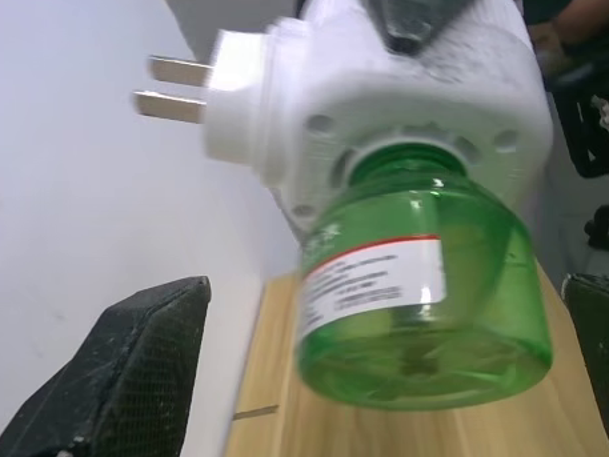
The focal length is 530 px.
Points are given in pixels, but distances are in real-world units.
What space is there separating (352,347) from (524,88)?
0.058 m

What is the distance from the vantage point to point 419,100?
93mm

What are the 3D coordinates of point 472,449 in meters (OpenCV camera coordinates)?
(0.106, 0.140, 0.318)

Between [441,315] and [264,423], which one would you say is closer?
[441,315]

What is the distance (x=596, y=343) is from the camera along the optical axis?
3.39 inches

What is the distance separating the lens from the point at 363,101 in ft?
0.307

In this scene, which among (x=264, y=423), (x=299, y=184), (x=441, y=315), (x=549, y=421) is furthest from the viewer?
(x=264, y=423)

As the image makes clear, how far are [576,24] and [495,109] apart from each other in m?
0.961

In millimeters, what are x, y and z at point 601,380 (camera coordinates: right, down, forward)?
(51, 26, 85)

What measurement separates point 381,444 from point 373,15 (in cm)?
32.4

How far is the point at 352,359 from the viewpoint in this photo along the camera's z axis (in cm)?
8.8

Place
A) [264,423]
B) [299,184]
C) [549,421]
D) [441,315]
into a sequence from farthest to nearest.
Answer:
1. [264,423]
2. [549,421]
3. [299,184]
4. [441,315]

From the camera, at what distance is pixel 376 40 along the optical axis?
9.4cm

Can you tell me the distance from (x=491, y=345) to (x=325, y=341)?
1.10 inches

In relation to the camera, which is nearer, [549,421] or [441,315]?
[441,315]

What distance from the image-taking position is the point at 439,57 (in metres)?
0.094

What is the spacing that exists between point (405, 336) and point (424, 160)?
3.7cm

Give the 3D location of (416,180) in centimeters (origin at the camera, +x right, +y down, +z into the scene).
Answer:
(2.0, -0.9, 9.3)

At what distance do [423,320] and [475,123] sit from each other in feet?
0.132

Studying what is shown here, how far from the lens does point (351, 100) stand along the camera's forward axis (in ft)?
0.307

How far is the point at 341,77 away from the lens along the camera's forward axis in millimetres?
93

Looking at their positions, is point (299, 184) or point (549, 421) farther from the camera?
point (549, 421)

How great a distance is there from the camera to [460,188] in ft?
0.303
